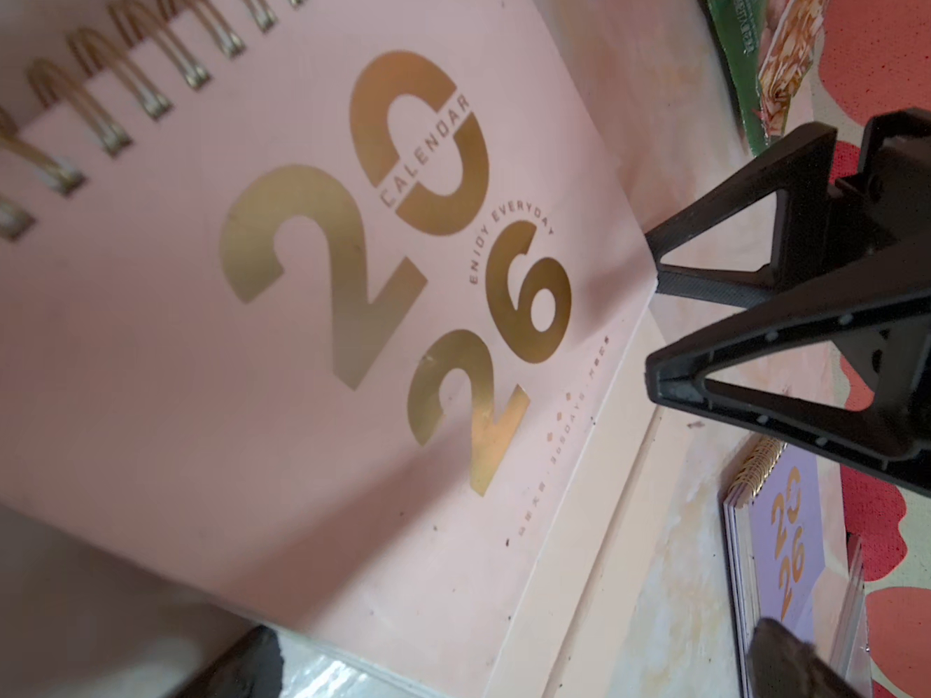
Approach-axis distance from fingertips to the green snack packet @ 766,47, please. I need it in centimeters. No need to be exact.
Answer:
24 cm
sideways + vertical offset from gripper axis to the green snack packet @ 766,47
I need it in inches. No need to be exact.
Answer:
6 in to the right, then 5 in up
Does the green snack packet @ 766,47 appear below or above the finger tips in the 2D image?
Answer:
above
